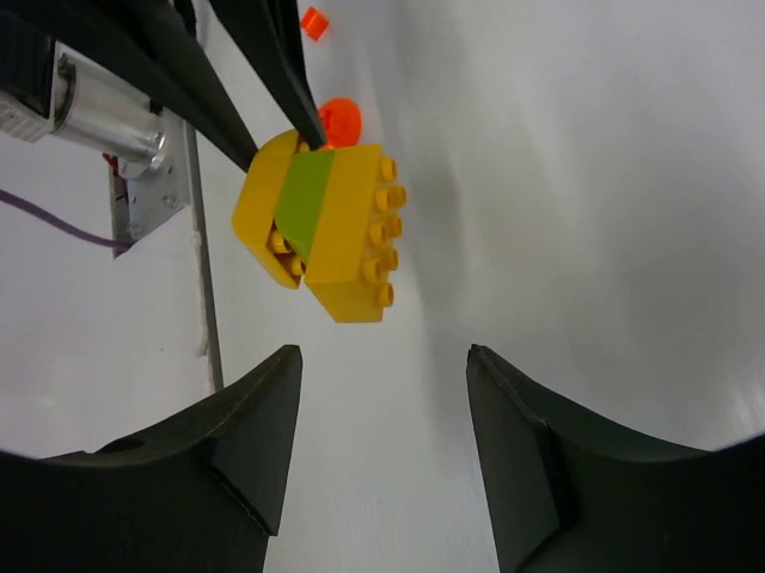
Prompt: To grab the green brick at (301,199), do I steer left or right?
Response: left

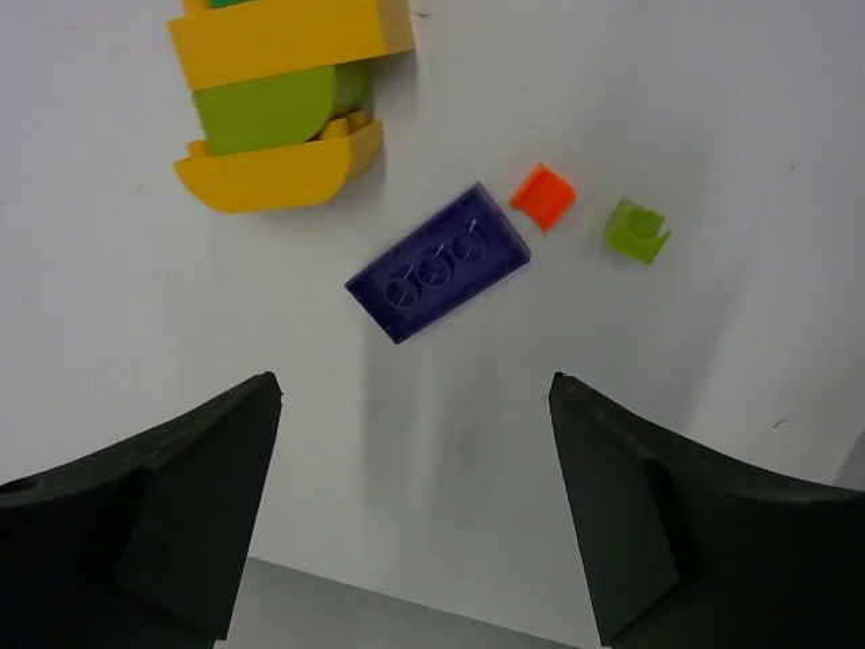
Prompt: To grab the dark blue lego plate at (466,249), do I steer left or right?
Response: right

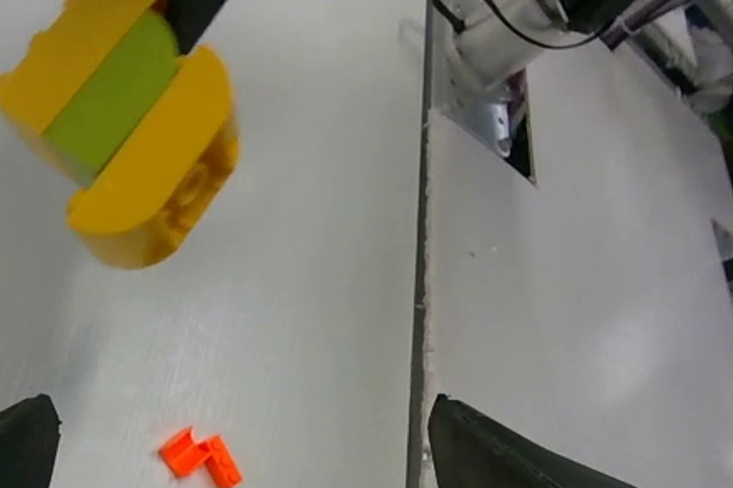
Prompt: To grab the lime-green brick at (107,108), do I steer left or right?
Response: left

